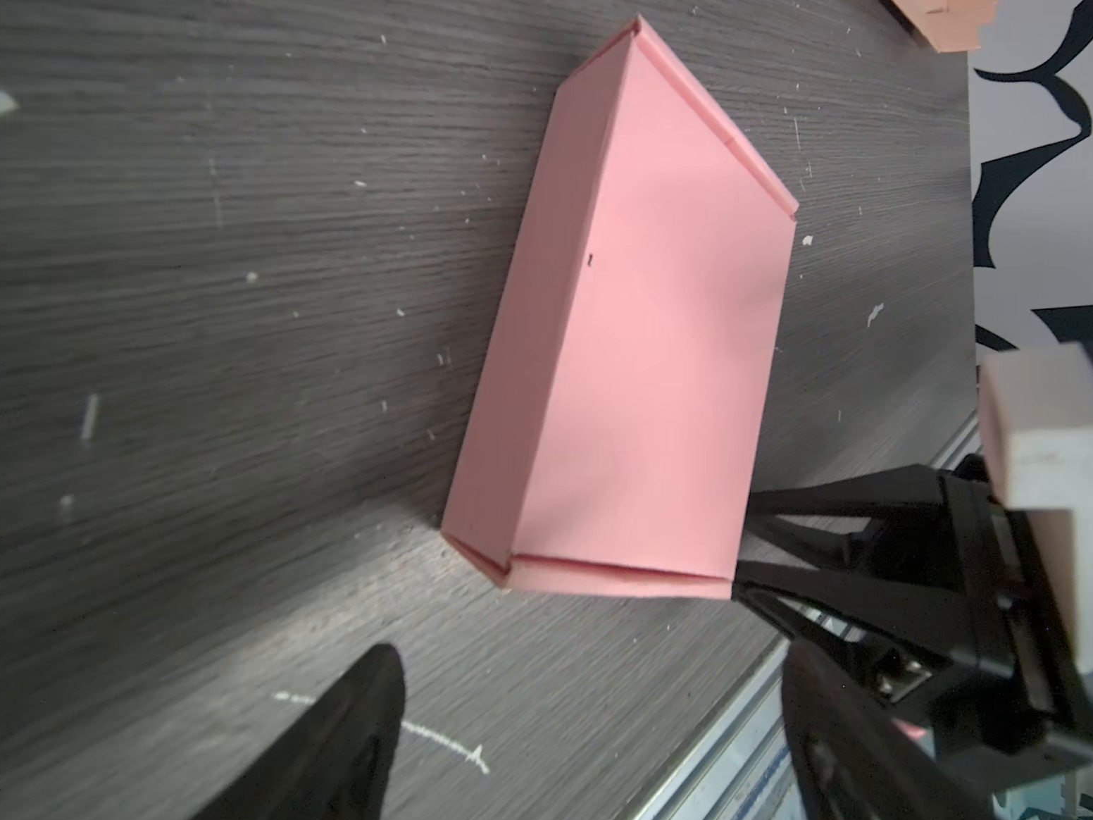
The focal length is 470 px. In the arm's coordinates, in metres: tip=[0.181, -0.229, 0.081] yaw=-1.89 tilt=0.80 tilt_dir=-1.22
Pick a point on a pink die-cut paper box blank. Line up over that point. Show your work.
Pink die-cut paper box blank: at (604, 465)
Going straight down, the gripper lands at: (440, 576)
Offset right in the image ≈ 0.032 m
Offset up in the image ≈ 0.034 m
Image right, in the arm's axes = (cos(yaw), sin(yaw)) = (cos(-1.89), sin(-1.89)) = (-0.314, -0.949)
Image up, in the arm's axes = (-sin(yaw), cos(yaw)) = (0.949, -0.314)
Move = offset right · image right + offset up · image up = 0.032 · (-0.314, -0.949) + 0.034 · (0.949, -0.314) = (0.022, -0.041) m
New position = tip + move = (0.181, -0.229) + (0.022, -0.041) = (0.203, -0.270) m
Distance to move = √(0.022² + (-0.041)²) = 0.047 m
Already lined up (within 0.02 m)? 0.047 ≥ 0.02, so no
